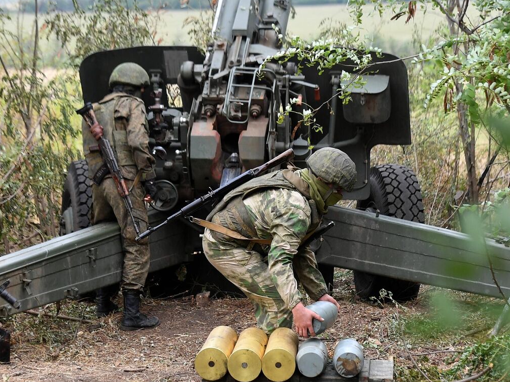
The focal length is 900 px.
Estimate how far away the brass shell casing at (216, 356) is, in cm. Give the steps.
Endpoints: (224, 325), (207, 380)
True span ≈ 28.2 cm
Apparent span = √((224 − 207)² + (380 − 325)²) = 58 px
Distance = focal length × true span ÷ apparent span = 900 × 28.2 ÷ 58 = 437.6 cm
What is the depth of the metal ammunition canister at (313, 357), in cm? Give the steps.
Endpoints: (311, 337), (311, 377)
True span ≈ 19.4 cm
Apparent span = 377 − 337 = 40 px
Distance = focal length × true span ÷ apparent span = 900 × 19.4 ÷ 40 = 436.5 cm
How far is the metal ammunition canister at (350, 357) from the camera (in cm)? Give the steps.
Endpoints: (349, 338), (348, 377)
True span ≈ 19.1 cm
Apparent span = √((349 − 348)² + (377 − 338)²) = 39 px
Distance = focal length × true span ÷ apparent span = 900 × 19.1 ÷ 39 = 440.8 cm
